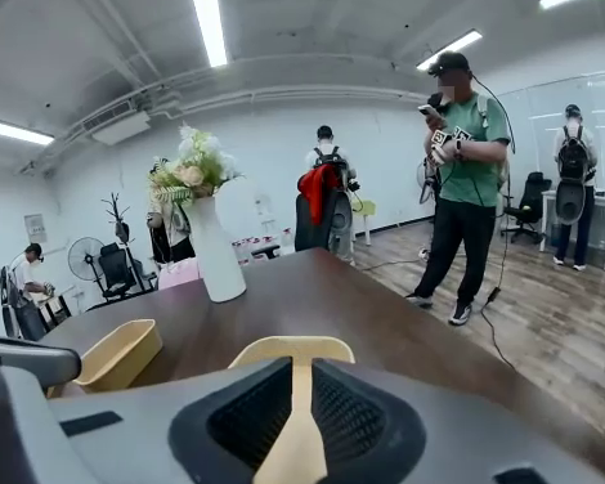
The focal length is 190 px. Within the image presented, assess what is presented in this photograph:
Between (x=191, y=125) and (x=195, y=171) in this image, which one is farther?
(x=191, y=125)

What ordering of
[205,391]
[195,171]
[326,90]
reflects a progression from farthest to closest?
1. [326,90]
2. [195,171]
3. [205,391]

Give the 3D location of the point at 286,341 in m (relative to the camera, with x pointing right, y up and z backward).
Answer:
(-0.017, -0.105, -0.188)

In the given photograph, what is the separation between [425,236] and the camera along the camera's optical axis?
9.807 feet

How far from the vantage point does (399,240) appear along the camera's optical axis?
310.3 centimetres

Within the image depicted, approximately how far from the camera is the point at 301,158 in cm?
332.6

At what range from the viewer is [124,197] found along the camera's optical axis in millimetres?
2721

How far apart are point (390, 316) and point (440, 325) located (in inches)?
2.74

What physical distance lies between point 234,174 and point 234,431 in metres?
0.421

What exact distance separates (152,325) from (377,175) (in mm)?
4111

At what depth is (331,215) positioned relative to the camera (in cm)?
122.8

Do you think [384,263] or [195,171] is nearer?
[195,171]

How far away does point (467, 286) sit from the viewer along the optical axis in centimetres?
100.0

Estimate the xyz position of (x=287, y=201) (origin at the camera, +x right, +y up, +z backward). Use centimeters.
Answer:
(-25.4, 70.1, -333.9)

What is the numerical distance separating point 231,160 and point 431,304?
158.9 centimetres

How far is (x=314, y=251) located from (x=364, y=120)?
3.965m

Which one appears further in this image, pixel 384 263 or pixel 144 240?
pixel 144 240

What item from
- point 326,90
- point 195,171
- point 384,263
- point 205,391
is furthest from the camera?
point 326,90

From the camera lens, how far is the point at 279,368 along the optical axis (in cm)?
8.8

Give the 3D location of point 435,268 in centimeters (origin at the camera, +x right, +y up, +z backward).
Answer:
(88.8, -16.0, -114.1)

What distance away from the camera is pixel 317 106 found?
3284 mm

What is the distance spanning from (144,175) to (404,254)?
4.334 metres

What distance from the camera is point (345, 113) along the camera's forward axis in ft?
11.210
